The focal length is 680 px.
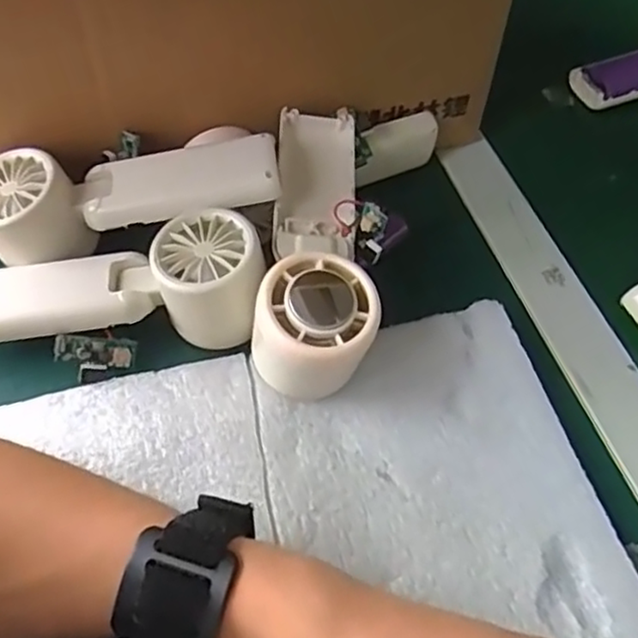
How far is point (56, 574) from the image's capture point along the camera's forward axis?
0.240m

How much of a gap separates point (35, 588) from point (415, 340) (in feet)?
0.684

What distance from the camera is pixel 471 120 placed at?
1.474ft

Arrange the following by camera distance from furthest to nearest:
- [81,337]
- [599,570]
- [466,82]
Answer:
[466,82]
[81,337]
[599,570]

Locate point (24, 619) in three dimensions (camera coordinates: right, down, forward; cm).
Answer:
(-10.3, 10.4, 24.7)

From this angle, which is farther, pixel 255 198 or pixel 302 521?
pixel 255 198

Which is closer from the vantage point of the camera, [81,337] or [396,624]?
[396,624]

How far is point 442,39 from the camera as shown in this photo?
38.6cm

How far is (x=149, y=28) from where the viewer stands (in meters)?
0.310

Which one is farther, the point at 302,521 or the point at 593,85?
the point at 593,85

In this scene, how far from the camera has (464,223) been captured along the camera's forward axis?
0.448 m

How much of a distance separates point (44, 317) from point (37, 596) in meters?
0.142

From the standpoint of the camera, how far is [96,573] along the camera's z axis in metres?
0.241

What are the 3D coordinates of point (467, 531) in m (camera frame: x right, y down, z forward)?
(0.065, 0.093, 0.311)

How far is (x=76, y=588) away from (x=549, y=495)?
20.4 cm

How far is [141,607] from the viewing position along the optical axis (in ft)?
0.747

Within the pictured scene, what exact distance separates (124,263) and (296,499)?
14.7 centimetres

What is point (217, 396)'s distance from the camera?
1.106 ft

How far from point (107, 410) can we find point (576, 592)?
0.732ft

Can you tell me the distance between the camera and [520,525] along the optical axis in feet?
1.026

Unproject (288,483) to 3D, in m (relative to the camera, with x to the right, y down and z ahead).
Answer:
(-0.014, 0.073, 0.315)

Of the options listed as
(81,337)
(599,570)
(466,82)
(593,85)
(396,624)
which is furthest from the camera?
(593,85)

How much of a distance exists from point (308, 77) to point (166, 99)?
8.5cm
